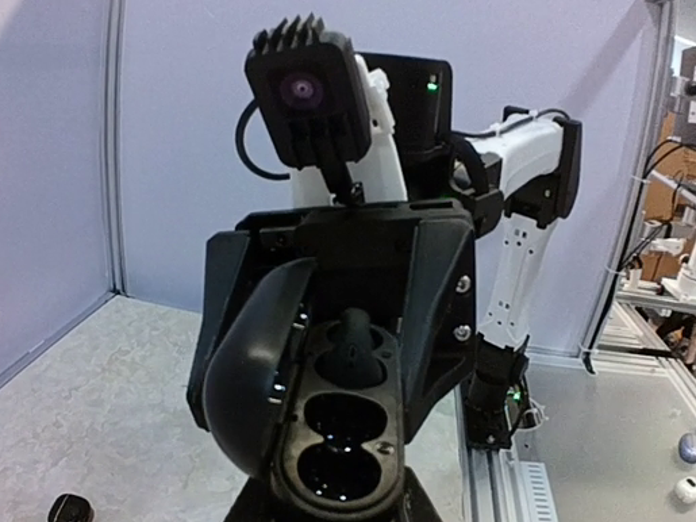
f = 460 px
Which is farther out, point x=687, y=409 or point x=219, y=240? point x=687, y=409
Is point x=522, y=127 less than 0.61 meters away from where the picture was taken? yes
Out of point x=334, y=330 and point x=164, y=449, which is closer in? point x=334, y=330
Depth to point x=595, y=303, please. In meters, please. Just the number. 0.834
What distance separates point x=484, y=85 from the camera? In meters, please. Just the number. 0.725
